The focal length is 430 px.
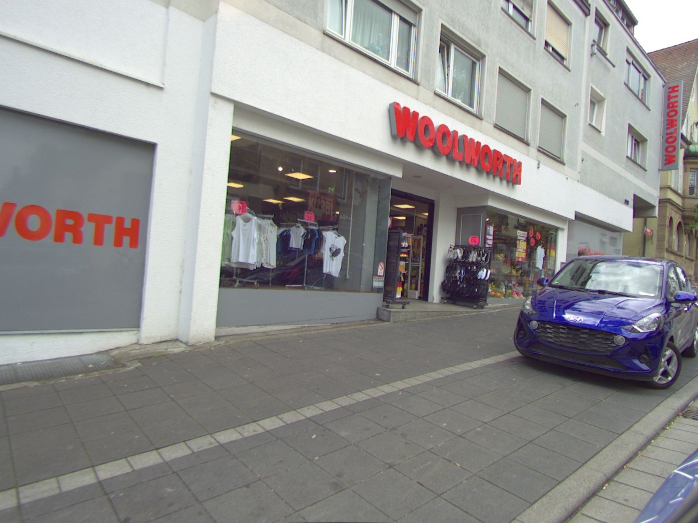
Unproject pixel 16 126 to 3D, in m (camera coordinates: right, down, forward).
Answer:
(-3.75, -1.47, 4.79)

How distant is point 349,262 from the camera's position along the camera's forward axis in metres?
8.94

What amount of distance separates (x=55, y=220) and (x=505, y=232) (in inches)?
545

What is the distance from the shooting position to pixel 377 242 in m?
8.92

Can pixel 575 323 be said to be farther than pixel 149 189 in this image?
No

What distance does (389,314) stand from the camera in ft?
27.4

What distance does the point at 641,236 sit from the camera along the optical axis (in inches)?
938

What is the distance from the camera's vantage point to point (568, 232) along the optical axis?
1444 centimetres

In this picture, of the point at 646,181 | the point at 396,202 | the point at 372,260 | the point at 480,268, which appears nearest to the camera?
the point at 372,260

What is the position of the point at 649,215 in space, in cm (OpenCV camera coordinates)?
(1619, -237, 2370)

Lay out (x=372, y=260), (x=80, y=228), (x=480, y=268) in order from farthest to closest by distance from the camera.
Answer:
(x=480, y=268) > (x=372, y=260) > (x=80, y=228)

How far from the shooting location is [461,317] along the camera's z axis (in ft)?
29.7

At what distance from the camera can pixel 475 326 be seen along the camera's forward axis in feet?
26.9

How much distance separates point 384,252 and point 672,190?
21848 millimetres

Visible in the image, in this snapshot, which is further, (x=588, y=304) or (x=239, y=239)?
(x=239, y=239)

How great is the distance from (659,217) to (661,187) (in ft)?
11.7

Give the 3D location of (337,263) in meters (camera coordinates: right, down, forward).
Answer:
(-0.22, 0.04, 8.37)

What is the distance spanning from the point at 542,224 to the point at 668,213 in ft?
45.3

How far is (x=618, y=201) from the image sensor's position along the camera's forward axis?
16677 mm

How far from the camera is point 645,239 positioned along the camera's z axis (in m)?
23.7

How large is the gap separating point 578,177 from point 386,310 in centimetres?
943

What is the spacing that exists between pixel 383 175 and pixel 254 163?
366cm

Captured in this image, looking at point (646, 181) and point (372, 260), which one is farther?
point (646, 181)
